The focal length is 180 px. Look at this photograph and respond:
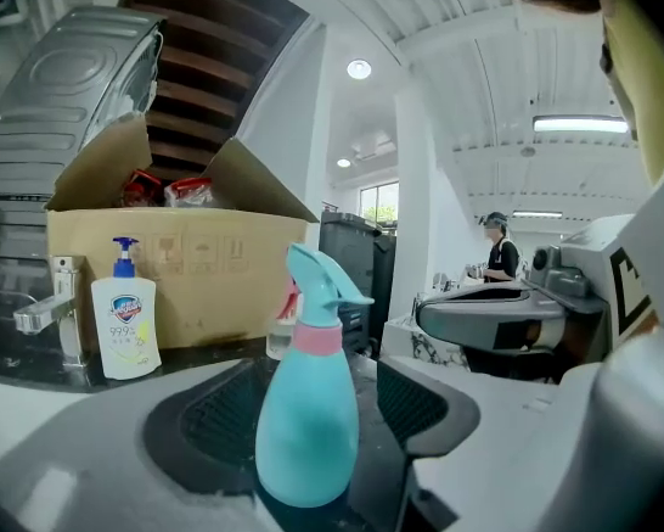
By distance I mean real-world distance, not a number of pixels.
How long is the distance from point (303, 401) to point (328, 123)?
102.7 centimetres

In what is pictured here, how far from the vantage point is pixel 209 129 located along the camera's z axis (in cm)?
123.3

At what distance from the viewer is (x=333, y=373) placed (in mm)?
99

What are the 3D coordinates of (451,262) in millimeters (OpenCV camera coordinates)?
(4011, -139, 5670)

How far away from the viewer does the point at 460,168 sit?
2687 mm

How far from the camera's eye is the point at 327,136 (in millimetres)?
768

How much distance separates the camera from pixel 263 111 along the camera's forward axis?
120.4cm

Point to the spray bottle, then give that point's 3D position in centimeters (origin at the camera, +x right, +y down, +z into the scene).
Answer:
(308, 414), at (-1.2, 8.6, 8.7)

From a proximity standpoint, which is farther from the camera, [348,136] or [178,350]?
[348,136]

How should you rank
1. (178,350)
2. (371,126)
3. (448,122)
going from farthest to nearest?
(371,126)
(448,122)
(178,350)

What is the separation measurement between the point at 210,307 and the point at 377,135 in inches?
250.74

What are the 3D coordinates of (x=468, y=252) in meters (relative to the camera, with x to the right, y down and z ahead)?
(4.427, -0.450, 5.301)

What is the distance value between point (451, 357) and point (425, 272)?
68.5cm

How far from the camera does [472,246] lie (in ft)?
17.12

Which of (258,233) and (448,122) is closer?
(258,233)

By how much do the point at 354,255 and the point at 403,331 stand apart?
54.6 cm

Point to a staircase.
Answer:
(213, 85)

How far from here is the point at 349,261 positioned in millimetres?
1088

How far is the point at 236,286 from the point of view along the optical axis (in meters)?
0.33
